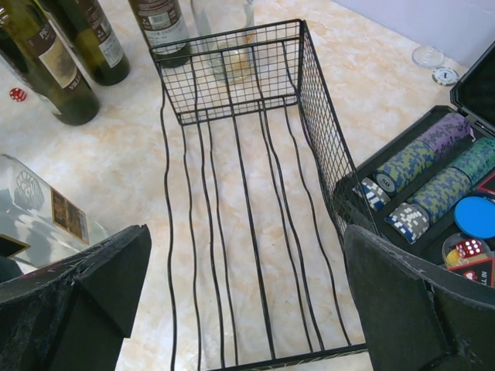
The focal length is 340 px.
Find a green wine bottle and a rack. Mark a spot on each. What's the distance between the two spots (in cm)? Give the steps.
Green wine bottle: pixel (15, 26), depth ≈ 40.6 cm
Rack: pixel (263, 316), depth ≈ 39.7 cm
Offset in the image plane ≈ 46.5 cm
Depth offset = 40.6 - 39.7 = 0.9 cm
Straight-line distance = √(offset in the image plane² + depth offset²) = √(46.5² + 0.9²) = 46.5 cm
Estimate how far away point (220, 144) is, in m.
0.517
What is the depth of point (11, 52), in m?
0.423
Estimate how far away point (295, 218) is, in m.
0.451
